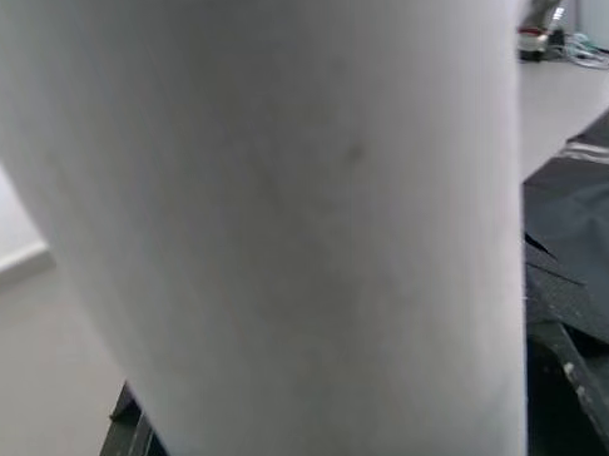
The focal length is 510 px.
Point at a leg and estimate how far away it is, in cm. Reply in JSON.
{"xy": [261, 178], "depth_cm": 5.0}
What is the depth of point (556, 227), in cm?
41.8
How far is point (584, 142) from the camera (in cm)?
55.0
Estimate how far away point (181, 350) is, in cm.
6.1
